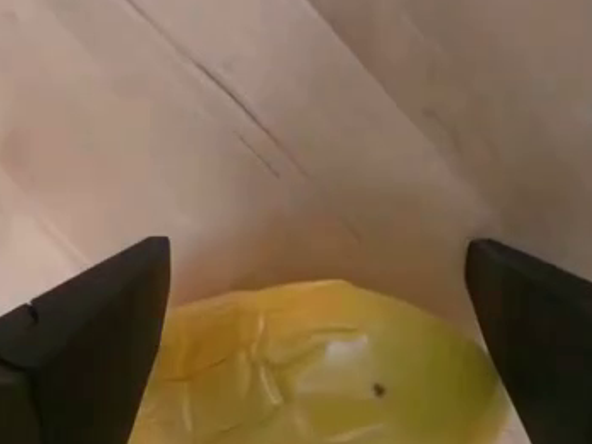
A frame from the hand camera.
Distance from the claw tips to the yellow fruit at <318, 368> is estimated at two centimetres.
